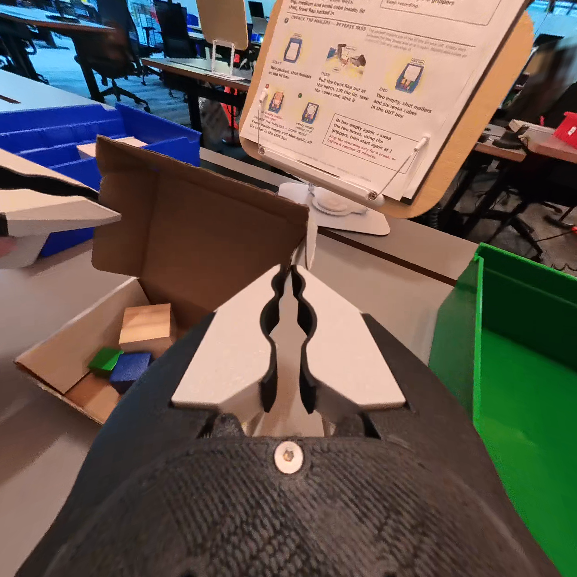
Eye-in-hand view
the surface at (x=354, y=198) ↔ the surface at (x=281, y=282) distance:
28.1 cm.
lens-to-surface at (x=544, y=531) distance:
18.6 cm.
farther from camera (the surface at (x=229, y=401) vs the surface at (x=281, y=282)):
The surface at (x=281, y=282).
